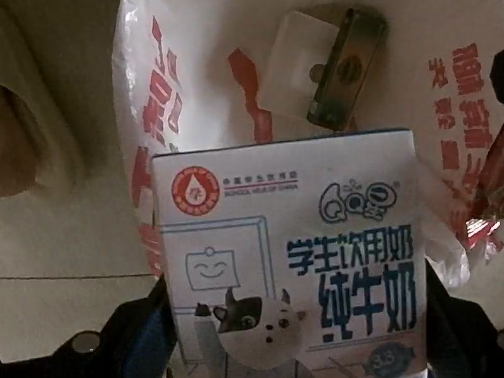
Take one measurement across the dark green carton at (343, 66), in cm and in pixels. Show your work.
Physical size ≈ 3.9 cm
Edges: (328, 60), (365, 76)
Size in the image = √((365 − 328)² + (76 − 60)²) = 40 px
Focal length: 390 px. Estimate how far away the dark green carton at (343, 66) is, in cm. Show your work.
Depth = focal length × physical size / size in the image = 390 × 3.9 / 40 = 38.0 cm
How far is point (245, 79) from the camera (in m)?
0.352
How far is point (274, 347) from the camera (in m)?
0.088
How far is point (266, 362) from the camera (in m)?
0.088
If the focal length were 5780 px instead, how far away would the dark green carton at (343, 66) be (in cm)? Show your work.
Depth = focal length × physical size / size in the image = 5780 × 3.9 / 40 = 563.5 cm
